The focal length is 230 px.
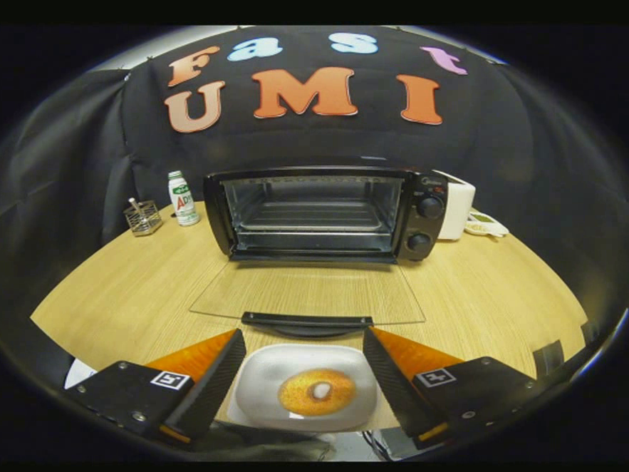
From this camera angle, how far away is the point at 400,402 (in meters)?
0.070

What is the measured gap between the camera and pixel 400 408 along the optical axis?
6.8 cm

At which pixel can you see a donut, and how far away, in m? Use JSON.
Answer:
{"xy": [316, 392], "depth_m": 0.164}

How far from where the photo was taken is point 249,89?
0.746 metres

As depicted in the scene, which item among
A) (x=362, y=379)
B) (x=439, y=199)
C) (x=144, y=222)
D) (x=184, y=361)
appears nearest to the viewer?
(x=184, y=361)

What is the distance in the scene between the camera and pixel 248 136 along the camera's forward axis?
871 millimetres

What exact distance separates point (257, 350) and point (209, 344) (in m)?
0.122

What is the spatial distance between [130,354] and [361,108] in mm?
1014

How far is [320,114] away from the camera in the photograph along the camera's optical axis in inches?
31.07

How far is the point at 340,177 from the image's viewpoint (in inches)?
12.53

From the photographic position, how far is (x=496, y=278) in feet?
1.072

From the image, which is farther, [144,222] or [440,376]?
[144,222]

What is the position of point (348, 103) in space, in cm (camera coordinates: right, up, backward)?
(13.6, 58.7, -74.6)

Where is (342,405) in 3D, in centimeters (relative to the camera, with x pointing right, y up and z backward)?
(2.8, -16.8, -14.9)

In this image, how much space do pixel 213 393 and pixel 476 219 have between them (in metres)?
0.773

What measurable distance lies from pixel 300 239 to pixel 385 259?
0.144 m

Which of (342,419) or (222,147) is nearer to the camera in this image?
(342,419)

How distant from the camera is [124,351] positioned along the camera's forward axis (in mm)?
187
